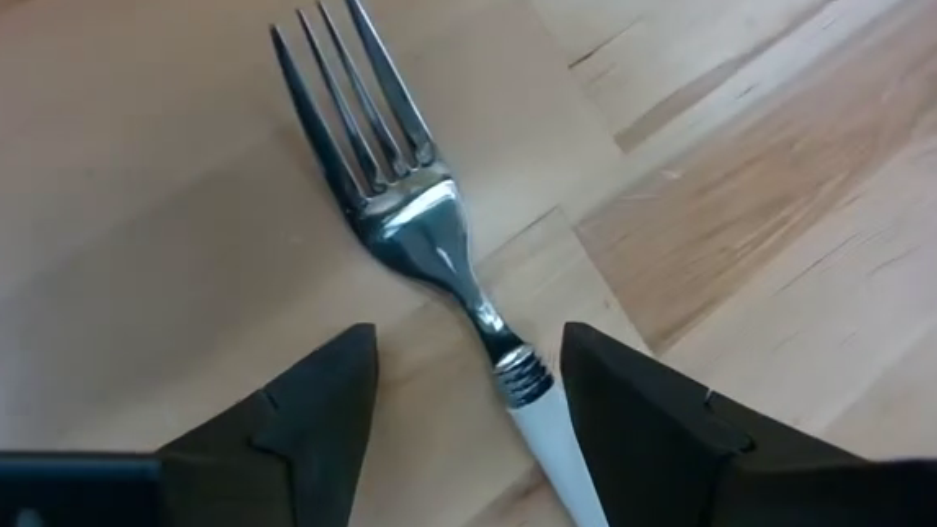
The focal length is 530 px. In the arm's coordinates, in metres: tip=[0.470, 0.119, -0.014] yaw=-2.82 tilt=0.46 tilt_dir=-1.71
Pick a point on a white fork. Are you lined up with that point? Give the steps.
White fork: at (440, 252)
Where the gripper would land: (476, 349)
Error right in the picture: about -0.011 m
Error up in the picture: about 0.018 m
Picture right, in the arm's axes = (cos(yaw), sin(yaw)) = (cos(-2.82), sin(-2.82)) = (-0.949, -0.316)
Picture up, in the arm's axes = (-sin(yaw), cos(yaw)) = (0.316, -0.949)
Move = error right * picture right + error up * picture up = -0.011 * (-0.949, -0.316) + 0.018 * (0.316, -0.949) = (0.016, -0.014) m
New position = tip + move = (0.470, 0.119) + (0.016, -0.014) = (0.486, 0.105) m
Length of the move = sqrt(0.016^2 + (-0.014)^2) = 0.021 m
Lined up (within 0.02 m)? 0.021 >= 0.02, so no
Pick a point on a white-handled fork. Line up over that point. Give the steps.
White-handled fork: at (409, 203)
Where the gripper would land: (476, 349)
Error right in the picture: about -0.016 m
Error up in the picture: about 0.027 m
Picture right, in the arm's axes = (cos(yaw), sin(yaw)) = (cos(-2.82), sin(-2.82)) = (-0.949, -0.316)
Picture up, in the arm's axes = (-sin(yaw), cos(yaw)) = (0.316, -0.949)
Move = error right * picture right + error up * picture up = -0.016 * (-0.949, -0.316) + 0.027 * (0.316, -0.949) = (0.024, -0.021) m
New position = tip + move = (0.470, 0.119) + (0.024, -0.021) = (0.494, 0.098) m
Length of the move = sqrt(0.024^2 + (-0.021)^2) = 0.032 m
Lined up already (within 0.02 m)? 0.032 >= 0.02, so no
